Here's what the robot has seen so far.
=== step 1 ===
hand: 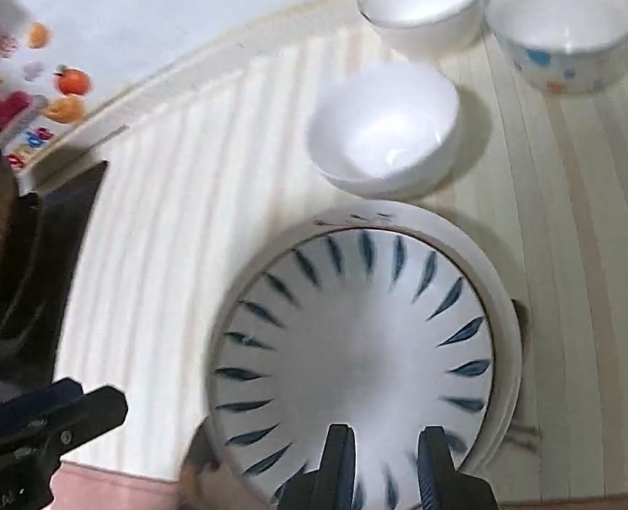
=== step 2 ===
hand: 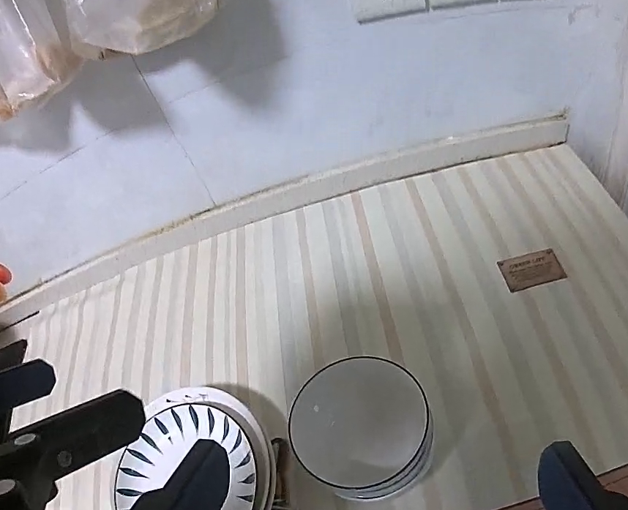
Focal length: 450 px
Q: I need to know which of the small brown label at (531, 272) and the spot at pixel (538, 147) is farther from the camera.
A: the spot at pixel (538, 147)
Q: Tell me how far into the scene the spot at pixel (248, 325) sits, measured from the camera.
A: 56.5cm
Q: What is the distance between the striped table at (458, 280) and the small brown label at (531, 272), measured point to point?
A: 8.9cm
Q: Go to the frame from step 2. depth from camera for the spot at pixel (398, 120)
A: 59.1cm
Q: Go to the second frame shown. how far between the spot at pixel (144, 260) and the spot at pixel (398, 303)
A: 43.1cm
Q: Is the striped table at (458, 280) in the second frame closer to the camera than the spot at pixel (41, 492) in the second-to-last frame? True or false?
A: false
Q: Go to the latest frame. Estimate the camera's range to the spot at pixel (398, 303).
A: 51.7cm
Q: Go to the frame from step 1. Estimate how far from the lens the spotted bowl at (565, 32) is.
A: 31.5cm
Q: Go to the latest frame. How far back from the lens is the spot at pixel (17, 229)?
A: 63.9cm
